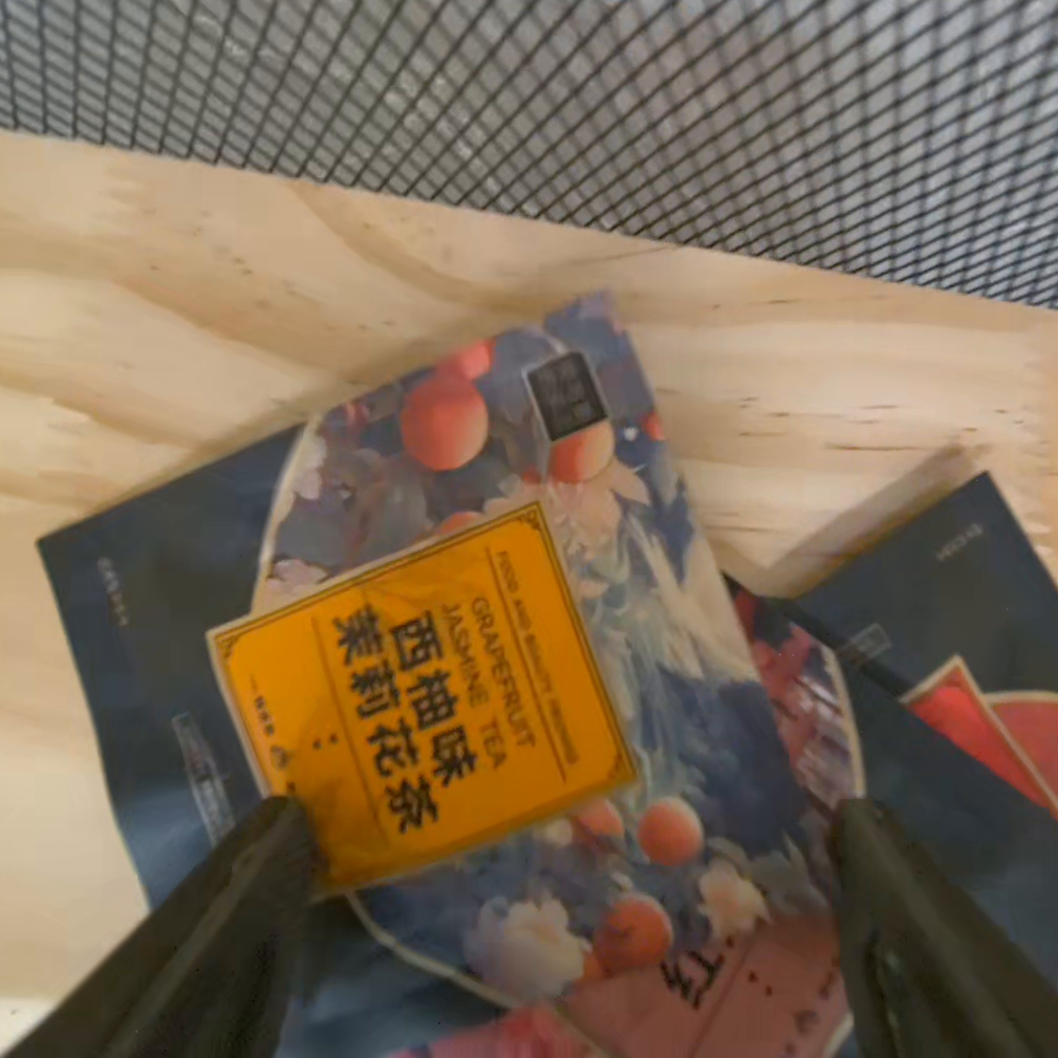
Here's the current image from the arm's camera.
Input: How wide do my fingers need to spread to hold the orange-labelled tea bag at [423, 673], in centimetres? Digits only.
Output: 8.9
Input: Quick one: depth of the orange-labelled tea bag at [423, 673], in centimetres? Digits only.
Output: 9.9
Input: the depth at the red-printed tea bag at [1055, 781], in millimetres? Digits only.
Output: 106
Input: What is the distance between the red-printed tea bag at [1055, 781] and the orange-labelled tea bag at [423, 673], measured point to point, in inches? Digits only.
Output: 3.7
